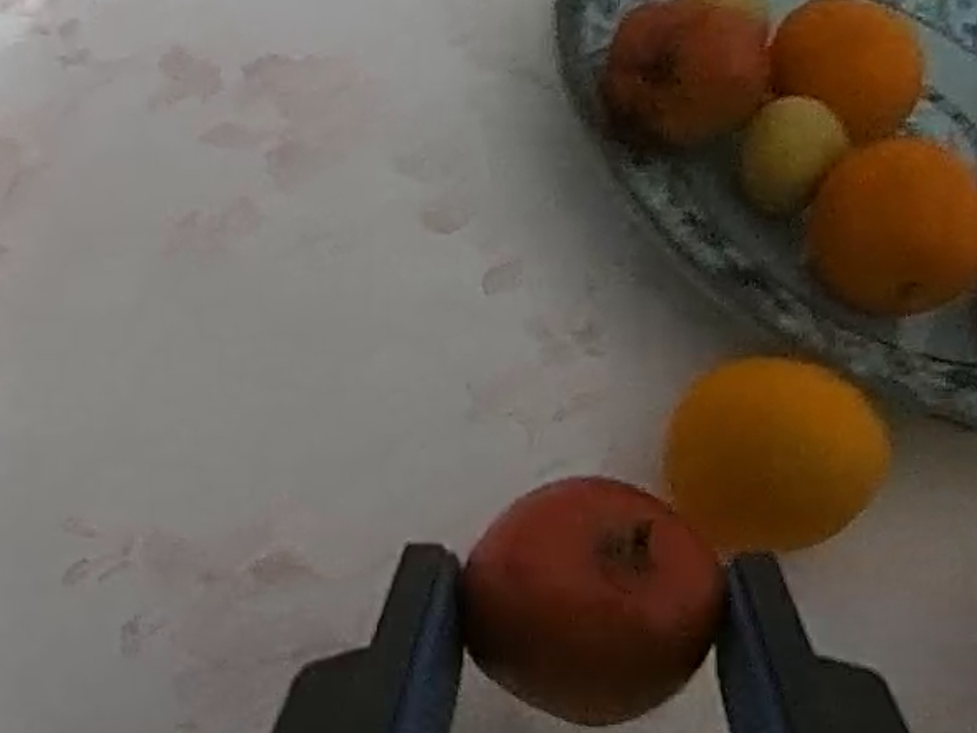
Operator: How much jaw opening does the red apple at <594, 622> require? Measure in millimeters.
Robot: 28
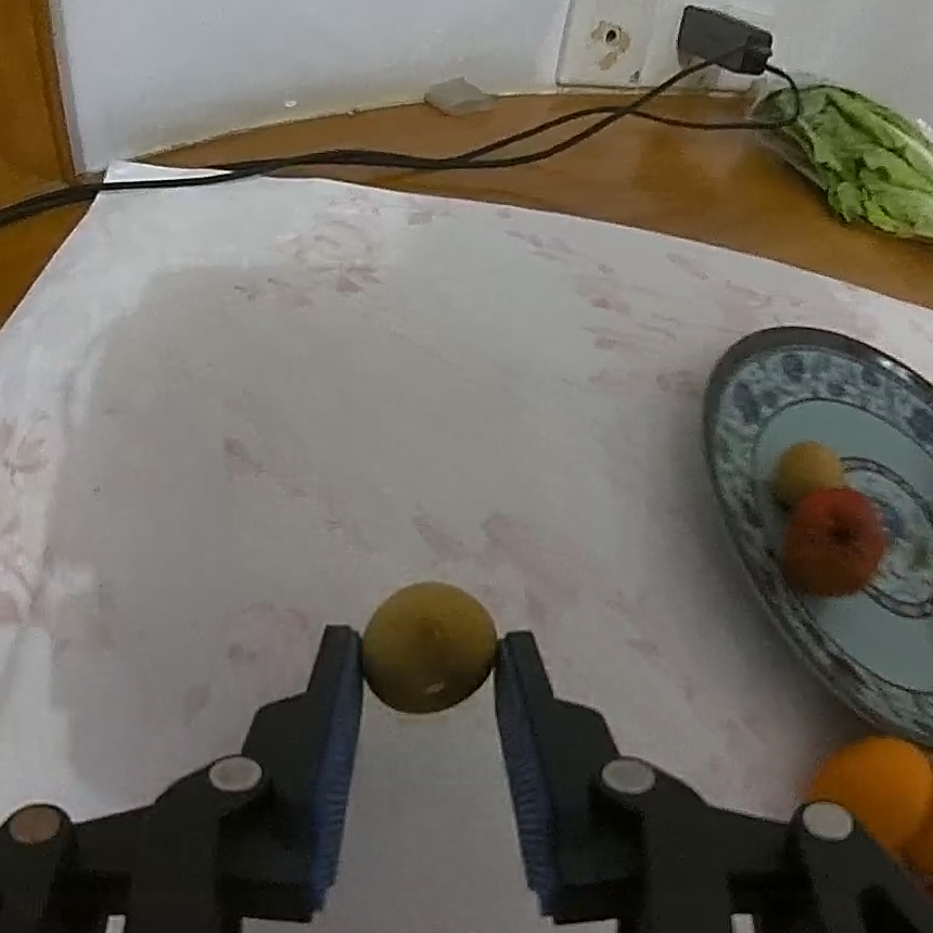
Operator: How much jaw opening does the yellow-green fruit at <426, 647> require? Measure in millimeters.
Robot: 25
